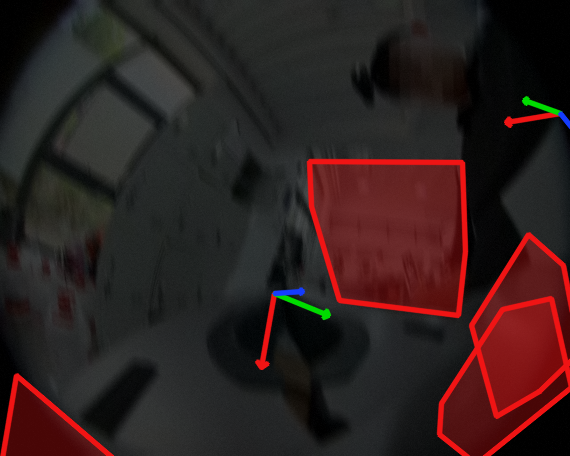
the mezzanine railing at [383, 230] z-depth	18 feet.
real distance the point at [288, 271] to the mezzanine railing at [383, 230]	19 feet.
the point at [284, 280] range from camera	7 feet.
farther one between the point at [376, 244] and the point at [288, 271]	The point at [376, 244].
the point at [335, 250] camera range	21 feet.
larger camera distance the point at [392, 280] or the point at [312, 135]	The point at [312, 135].
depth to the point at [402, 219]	17 feet.
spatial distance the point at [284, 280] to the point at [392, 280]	7 feet.
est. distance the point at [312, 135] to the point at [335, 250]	19 feet.
